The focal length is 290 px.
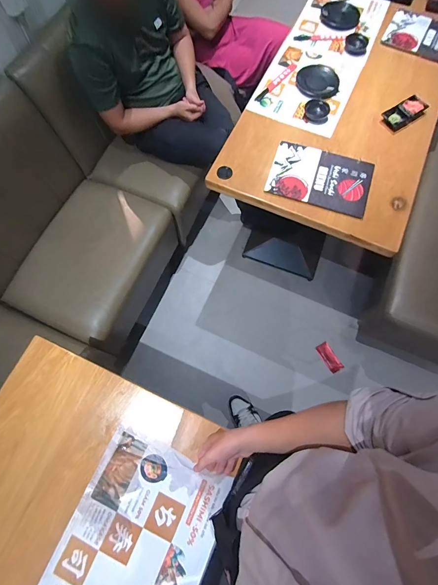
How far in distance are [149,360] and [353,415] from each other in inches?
42.07

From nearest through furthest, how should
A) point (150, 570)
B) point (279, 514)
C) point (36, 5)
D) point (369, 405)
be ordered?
1. point (279, 514)
2. point (369, 405)
3. point (150, 570)
4. point (36, 5)

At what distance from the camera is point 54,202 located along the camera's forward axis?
113.9 cm

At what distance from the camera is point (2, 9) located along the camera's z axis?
824 mm

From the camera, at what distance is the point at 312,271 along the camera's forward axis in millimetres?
1520

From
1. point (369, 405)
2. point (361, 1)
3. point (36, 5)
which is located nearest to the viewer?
point (369, 405)

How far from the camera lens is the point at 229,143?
0.923 m

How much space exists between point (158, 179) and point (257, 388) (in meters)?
1.005

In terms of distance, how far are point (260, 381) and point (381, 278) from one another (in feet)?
2.442

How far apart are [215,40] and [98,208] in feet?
2.897

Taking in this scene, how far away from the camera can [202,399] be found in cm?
132.8

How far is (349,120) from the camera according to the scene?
0.961 m

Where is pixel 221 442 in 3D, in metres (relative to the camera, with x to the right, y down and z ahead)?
(0.005, 0.283, 0.548)

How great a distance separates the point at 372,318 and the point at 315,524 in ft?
4.398

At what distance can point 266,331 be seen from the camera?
143.6 cm

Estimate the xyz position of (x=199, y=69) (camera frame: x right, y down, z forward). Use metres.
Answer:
(-0.078, -0.887, 1.202)

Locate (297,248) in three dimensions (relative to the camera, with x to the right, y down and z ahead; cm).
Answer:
(38.4, -20.9, 145.7)

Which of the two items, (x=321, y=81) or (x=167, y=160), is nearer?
(x=321, y=81)

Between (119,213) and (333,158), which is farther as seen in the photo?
(119,213)

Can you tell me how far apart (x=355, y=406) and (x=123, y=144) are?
122.4cm

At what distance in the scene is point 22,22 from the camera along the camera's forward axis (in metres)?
0.885

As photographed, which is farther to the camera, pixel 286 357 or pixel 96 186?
pixel 286 357

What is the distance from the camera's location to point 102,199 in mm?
1166
